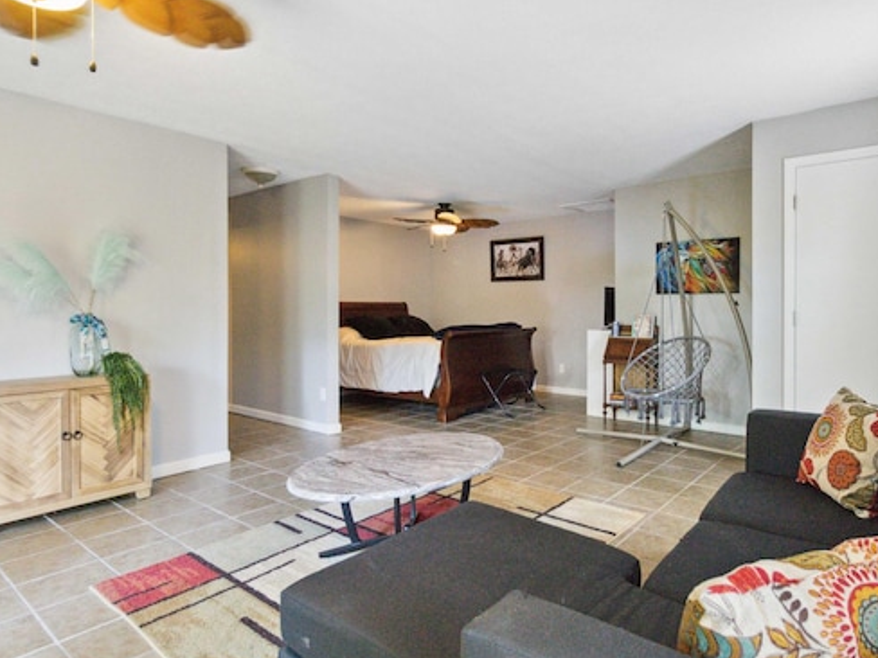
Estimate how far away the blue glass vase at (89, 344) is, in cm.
314.3
